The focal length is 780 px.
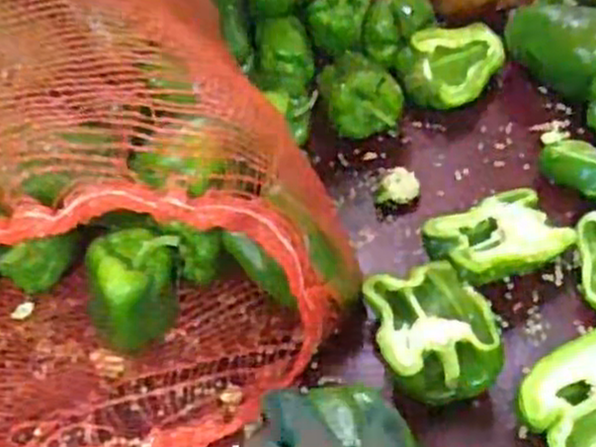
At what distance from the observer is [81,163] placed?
0.51m

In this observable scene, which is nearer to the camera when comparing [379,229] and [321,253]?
[321,253]

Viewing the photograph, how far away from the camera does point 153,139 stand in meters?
0.51

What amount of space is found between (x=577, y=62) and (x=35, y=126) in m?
0.46

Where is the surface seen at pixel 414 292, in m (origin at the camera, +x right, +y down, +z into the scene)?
(0.084, 0.050, 0.565)

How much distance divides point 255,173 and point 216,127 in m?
0.04

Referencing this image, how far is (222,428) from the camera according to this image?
519mm

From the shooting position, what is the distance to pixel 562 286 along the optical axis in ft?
1.92

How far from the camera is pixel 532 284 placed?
58.3 cm

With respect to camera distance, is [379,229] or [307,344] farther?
[379,229]

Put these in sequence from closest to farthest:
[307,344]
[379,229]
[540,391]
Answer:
[540,391] < [307,344] < [379,229]

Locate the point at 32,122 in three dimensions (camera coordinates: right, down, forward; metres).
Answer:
(-0.172, -0.066, 0.515)

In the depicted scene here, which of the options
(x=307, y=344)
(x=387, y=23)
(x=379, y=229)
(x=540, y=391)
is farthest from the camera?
(x=387, y=23)

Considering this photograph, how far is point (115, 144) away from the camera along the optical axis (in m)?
0.51

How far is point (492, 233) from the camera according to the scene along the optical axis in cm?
58.2

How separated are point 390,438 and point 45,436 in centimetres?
23.3

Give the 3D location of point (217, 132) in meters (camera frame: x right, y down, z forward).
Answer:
(-0.053, -0.061, 0.522)

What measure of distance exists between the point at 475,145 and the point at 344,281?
8.73 inches

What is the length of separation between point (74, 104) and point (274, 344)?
21.3 cm

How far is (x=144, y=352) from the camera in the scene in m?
0.56

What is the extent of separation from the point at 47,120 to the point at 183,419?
215 mm

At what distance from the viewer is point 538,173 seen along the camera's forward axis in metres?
0.66
